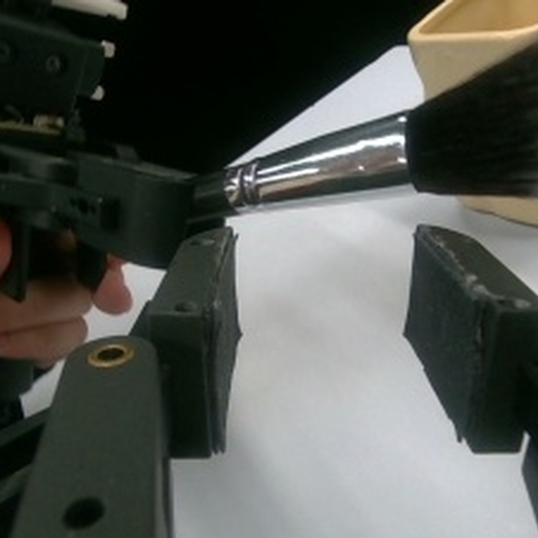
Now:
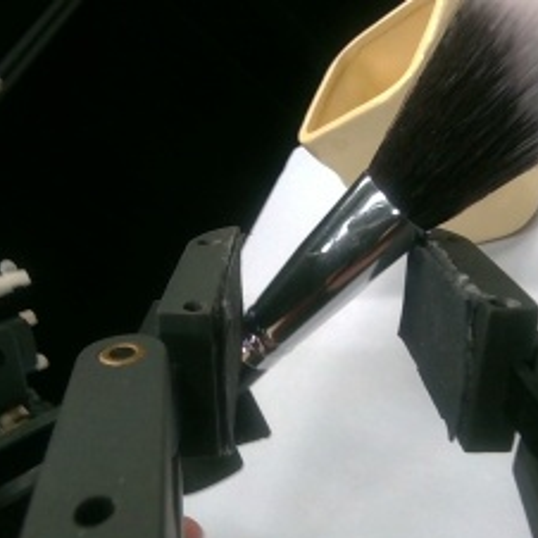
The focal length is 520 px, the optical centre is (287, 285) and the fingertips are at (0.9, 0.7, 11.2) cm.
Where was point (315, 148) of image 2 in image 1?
[418, 52]
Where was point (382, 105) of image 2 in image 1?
[501, 41]
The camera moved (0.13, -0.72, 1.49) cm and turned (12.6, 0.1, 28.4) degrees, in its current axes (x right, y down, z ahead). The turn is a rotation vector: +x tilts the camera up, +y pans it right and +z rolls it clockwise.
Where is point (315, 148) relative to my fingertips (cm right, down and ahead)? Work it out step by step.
In image 1: (418, 52)
Lens distortion: small
With the camera's turn undone = (418, 52) rotated by (-12.6, -0.1, -28.4) degrees = (317, 144)
Parallax in y = 144 - 148 = -4 px, too small to triangulate
Estimated depth ~ 26.4 cm
Right of the camera = (x - centre x) * depth / focal length = (315 - 287) * 26.4 / 520 = 1.4 cm
Down from the camera = (y - centre y) * depth / focal length = (148 - 285) * 26.4 / 520 = -7.0 cm
From the fingertips = (right, down, depth) - fingertips = (1.4, -7.0, 26.4) - (0.9, 0.7, 11.2) = (0.5, -7.7, 15.2) cm
Would the fingertips close on that exact spot? no
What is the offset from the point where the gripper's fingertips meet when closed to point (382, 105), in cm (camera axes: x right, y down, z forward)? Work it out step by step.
In image 1: (501, 41)
Lens distortion: small
With the camera's turn undone = (501, 41) rotated by (-12.6, -0.1, -28.4) degrees = (378, 102)
Parallax in x = 378 - 382 = -4 px, too small to triangulate
Estimated depth ~ 22.4 cm
Right of the camera = (x - centre x) * depth / focal length = (382 - 287) * 22.4 / 520 = 4.1 cm
Down from the camera = (y - centre y) * depth / focal length = (105 - 285) * 22.4 / 520 = -7.8 cm
From the fingertips = (right, down, depth) - fingertips = (4.1, -7.8, 22.4) - (0.9, 0.7, 11.2) = (3.2, -8.5, 11.2) cm
Would the fingertips close on that exact spot? no
